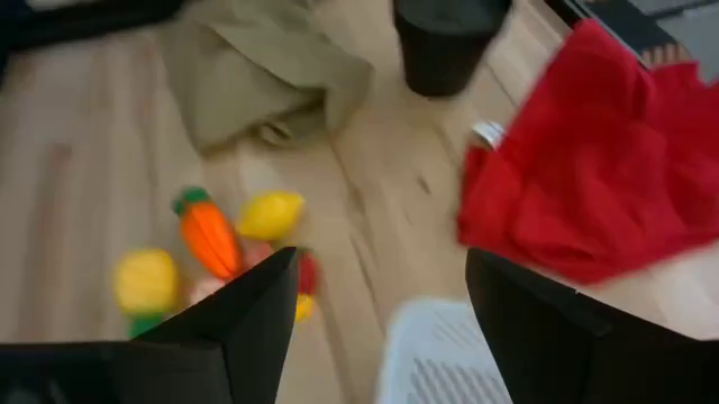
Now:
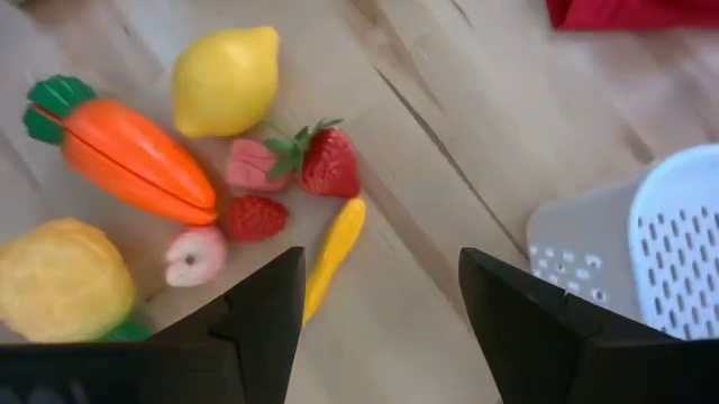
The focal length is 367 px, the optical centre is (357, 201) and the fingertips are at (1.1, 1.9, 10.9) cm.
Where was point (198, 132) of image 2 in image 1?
[246, 233]
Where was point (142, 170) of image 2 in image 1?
[211, 240]
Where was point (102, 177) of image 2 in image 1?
[193, 239]
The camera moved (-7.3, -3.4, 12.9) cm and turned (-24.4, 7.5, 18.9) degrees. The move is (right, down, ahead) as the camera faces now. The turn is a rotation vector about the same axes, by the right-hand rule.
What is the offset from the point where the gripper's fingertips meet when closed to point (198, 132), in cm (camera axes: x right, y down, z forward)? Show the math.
In image 1: (246, 233)
Lens distortion: small
With the camera's turn undone = (246, 233) rotated by (24.4, -7.5, -18.9) degrees = (177, 119)
Parallax in x = 177 - 198 = -21 px
Pixels from centre = 177 - 357 = -180 px
Depth = (focal length × move right - pixels from centre × move ahead) / parallax = (367 × (-7.3) - (-180) × 12.9) / (-21) = (-2679.1 - (-2322)) / (-21) = -357.1 / (-21) = 17.0 cm
Right of the camera = (x - centre x) × depth / focal length = (198 - 357) × 17.0 / 367 = -7.4 cm
Down from the camera = (y - centre y) × depth / focal length = (132 - 201) × 17.0 / 367 = -3.2 cm
From the fingertips = (right, down, depth) - fingertips = (-7.4, -3.2, 17.0) - (1.1, 1.9, 10.9) = (-8.5, -5.1, 6.1) cm
Would the fingertips close on that exact spot? no
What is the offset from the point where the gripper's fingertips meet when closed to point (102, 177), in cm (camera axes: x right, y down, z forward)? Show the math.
In image 1: (193, 239)
Lens distortion: small
With the camera's turn undone = (193, 239) rotated by (24.4, -7.5, -18.9) degrees = (125, 144)
Parallax in y = 144 - 177 = -33 px
Pixels from centre = 144 - 201 = -57 px
Depth = (focal length × move down - pixels from centre × move ahead) / parallax = (367 × (-3.4) - (-57) × 12.9) / (-33) = (-1247.8 - (-735.3)) / (-33) = -512.5 / (-33) = 15.5 cm
Right of the camera ≈ -10.9 cm
Down from the camera ≈ -1.0 cm
From the fingertips = (right, down, depth) - fingertips = (-10.9, -1.0, 15.5) - (1.1, 1.9, 10.9) = (-12.0, -2.9, 4.6) cm
Would the fingertips close on that exact spot? no
